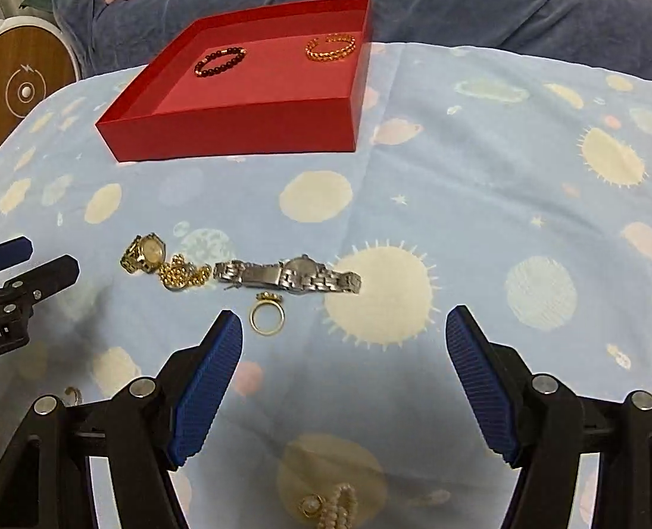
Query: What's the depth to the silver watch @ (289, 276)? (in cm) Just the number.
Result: 21.0
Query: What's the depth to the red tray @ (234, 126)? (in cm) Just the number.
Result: 25.8
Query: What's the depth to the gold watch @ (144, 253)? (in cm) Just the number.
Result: 22.8
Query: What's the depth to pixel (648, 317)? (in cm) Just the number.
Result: 15.6
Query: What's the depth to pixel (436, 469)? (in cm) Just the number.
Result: 14.8
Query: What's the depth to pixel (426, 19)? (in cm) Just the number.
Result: 64.5
